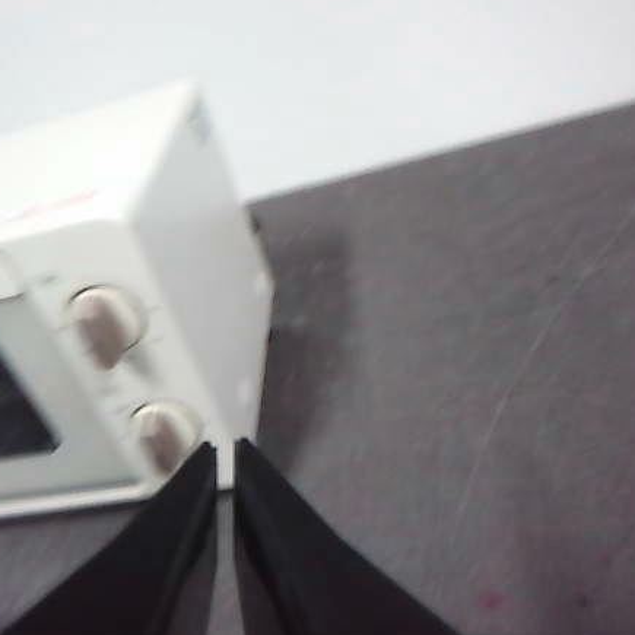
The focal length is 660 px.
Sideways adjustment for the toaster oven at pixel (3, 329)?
11 cm to the left
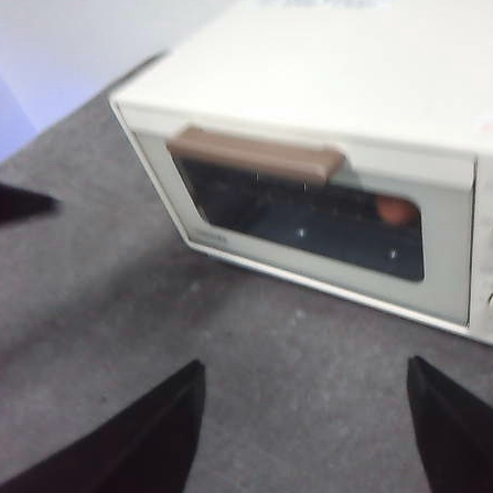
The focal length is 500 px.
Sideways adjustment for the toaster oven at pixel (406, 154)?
6 cm to the right
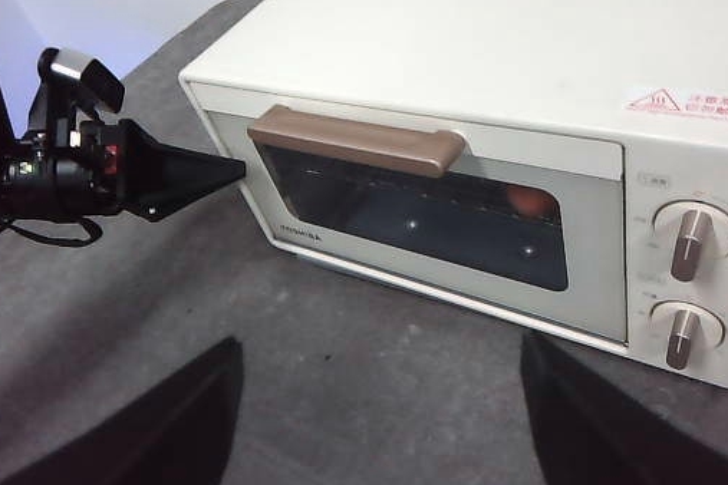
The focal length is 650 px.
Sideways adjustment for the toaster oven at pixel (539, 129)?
7 cm to the right
